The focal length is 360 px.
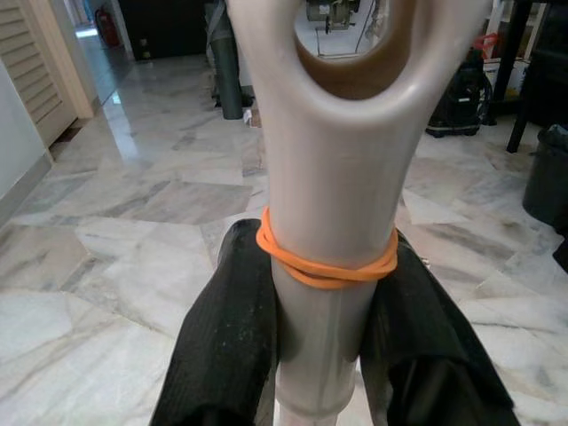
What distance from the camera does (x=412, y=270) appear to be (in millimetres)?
74

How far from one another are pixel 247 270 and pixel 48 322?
4.067ft

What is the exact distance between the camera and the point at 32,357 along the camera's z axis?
955 millimetres

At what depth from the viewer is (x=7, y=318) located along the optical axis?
107.0 centimetres

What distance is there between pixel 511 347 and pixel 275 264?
1059 mm

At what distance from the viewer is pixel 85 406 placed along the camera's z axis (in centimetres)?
84.1

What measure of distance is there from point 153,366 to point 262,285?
99.1cm

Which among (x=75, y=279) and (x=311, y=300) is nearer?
(x=311, y=300)

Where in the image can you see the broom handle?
[333, 178]

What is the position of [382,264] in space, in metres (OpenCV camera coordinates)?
(0.017, 0.010, 0.064)

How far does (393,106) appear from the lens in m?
0.061

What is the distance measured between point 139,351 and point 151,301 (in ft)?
0.565

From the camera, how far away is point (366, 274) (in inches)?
2.41

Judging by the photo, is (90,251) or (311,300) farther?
(90,251)

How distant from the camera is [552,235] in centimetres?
122.3

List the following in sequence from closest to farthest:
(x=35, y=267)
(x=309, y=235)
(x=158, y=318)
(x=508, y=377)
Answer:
(x=309, y=235) < (x=508, y=377) < (x=158, y=318) < (x=35, y=267)

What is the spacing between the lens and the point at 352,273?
60 mm

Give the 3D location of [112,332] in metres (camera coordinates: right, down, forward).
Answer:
(-0.489, 0.345, 1.004)
